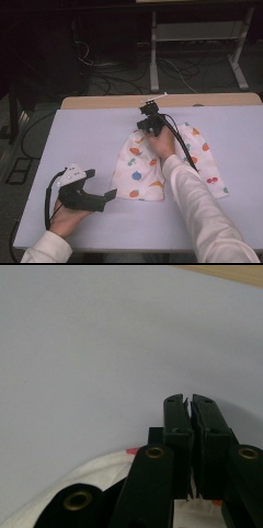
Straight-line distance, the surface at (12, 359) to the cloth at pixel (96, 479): 12.6 centimeters.
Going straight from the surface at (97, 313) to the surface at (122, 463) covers 12.2 centimeters.
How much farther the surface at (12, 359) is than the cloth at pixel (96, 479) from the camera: 8.5 centimeters.
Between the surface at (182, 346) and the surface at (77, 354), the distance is 7.1 centimeters.
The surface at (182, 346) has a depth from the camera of 14.3 centimeters.
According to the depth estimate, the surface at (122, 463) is 9.8 centimeters from the camera.
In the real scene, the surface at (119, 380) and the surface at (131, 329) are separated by 4.0 centimeters, point to point.
